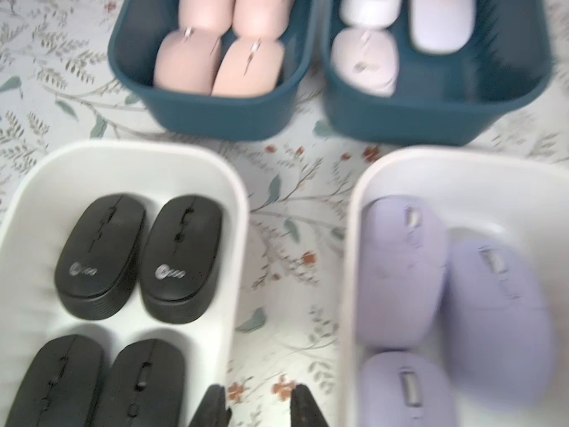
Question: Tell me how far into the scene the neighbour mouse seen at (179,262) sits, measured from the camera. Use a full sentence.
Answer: Relative to the camera, the neighbour mouse seen at (179,262) sits at a depth of 8.8 in.

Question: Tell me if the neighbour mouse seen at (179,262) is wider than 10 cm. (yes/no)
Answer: No.

